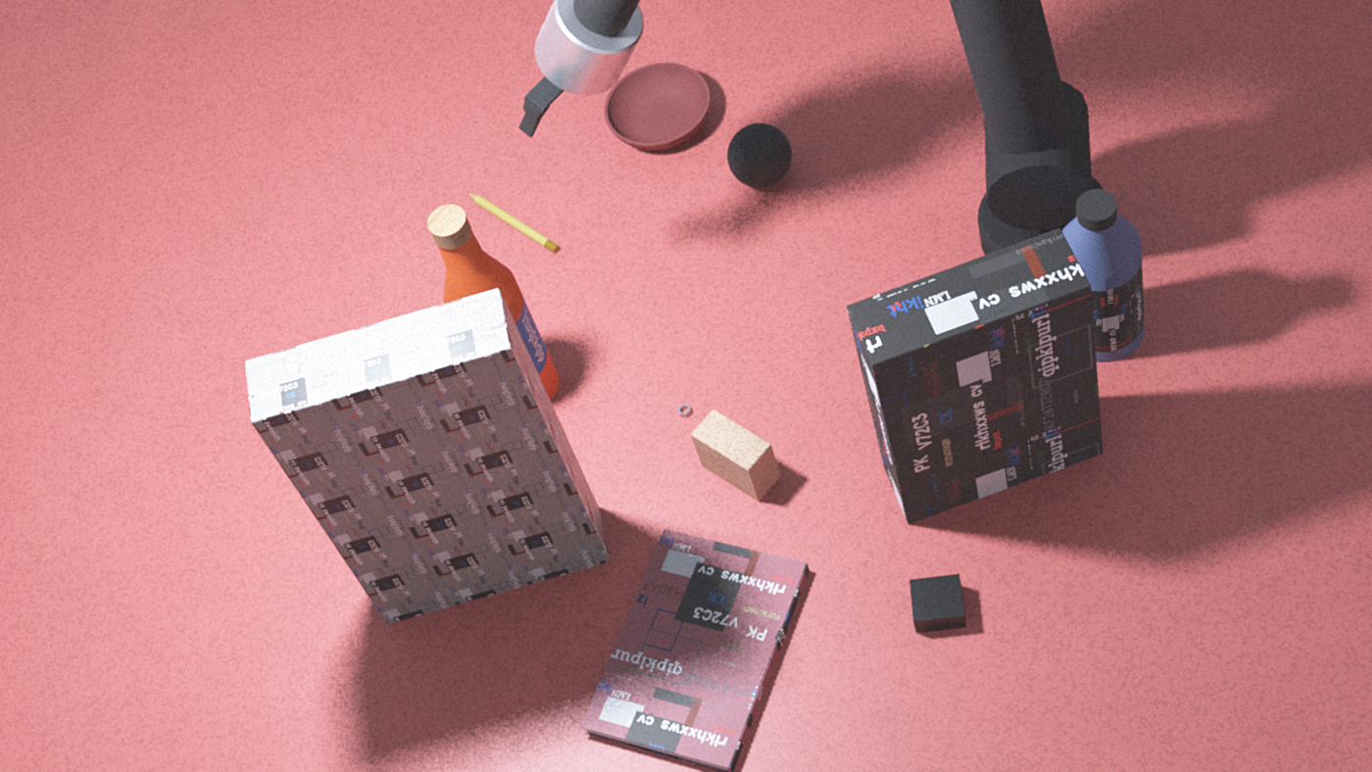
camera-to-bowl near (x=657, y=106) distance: 2.0 m
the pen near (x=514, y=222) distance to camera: 1.9 m
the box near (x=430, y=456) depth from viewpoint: 1.6 m
